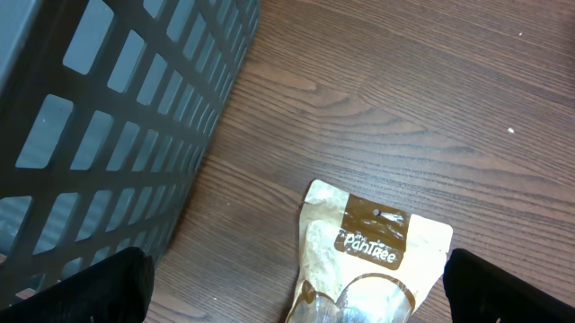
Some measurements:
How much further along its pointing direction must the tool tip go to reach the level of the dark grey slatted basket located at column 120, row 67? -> approximately 6 centimeters
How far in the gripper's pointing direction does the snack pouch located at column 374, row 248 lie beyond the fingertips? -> approximately 16 centimeters
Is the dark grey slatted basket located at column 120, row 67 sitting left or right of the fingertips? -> left
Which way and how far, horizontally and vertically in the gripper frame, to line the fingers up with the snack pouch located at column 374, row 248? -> right 9 centimeters and down 14 centimeters
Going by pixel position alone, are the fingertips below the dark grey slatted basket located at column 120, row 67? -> yes
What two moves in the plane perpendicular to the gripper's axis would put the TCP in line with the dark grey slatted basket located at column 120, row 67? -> left 7 centimeters and up 5 centimeters
